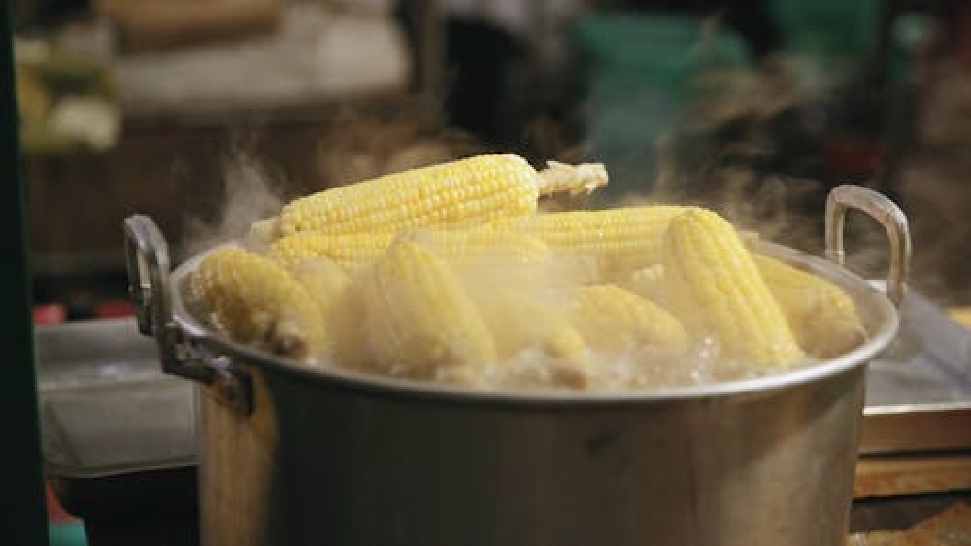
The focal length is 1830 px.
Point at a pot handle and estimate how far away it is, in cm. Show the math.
Location: (164, 323)
Opposite edges: (125, 220), (243, 414)
Size in pixels = sqrt((243 - 125)^2 + (414 - 220)^2) = 227 px
Real size: about 12.8 cm
Distance = focal length * real size / size in pixels = 1830 * 12.8 / 227 = 103.2 cm
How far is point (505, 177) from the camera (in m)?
1.216
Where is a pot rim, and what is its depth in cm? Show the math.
Location: (573, 399)
Opposite edges: (189, 335), (894, 335)
Size in pixels = 894 - 189 = 705 px
Real size: about 38.4 cm
Distance = focal length * real size / size in pixels = 1830 * 38.4 / 705 = 99.7 cm
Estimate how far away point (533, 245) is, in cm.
115.1
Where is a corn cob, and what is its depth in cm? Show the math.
Location: (432, 197)
Opposite edges: (253, 228), (602, 170)
Size in pixels = sqrt((602 - 253)^2 + (228 - 170)^2) = 354 px
Real size: about 23.2 cm
Distance = focal length * real size / size in pixels = 1830 * 23.2 / 354 = 119.9 cm
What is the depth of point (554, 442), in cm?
96.0
